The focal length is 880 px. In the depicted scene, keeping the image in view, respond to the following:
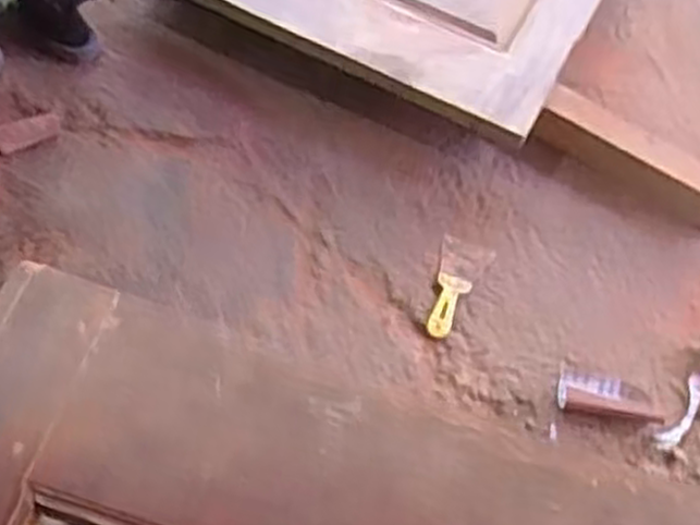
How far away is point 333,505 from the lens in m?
0.621

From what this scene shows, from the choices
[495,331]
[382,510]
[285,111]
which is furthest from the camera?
[285,111]

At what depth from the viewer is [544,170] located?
168.2cm

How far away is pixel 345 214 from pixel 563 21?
51.0 cm

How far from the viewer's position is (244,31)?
1679mm

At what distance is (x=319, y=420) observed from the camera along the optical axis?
0.654 m

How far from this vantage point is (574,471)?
2.123 ft

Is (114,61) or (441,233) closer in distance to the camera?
(441,233)

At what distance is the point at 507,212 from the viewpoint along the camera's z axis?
1631mm

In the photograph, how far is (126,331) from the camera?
68.8 centimetres

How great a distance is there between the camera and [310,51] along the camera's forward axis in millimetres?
1631

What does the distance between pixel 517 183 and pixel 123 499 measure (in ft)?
3.848

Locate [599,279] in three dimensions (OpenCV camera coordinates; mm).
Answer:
(434, 34, 1569)

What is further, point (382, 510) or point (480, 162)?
point (480, 162)

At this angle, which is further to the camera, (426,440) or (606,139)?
(606,139)

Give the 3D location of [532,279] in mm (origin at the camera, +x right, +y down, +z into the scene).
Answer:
(319, 34, 1565)

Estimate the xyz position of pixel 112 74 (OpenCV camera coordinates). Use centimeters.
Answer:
(-47.6, -37.0, 179.4)

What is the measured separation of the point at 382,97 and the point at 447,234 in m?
0.275

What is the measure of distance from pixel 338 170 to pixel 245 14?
0.328 meters

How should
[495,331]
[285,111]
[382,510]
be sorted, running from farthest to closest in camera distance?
1. [285,111]
2. [495,331]
3. [382,510]

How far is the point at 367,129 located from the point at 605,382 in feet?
2.057

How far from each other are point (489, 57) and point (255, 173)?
46.5 centimetres

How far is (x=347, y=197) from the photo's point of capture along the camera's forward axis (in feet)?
5.363
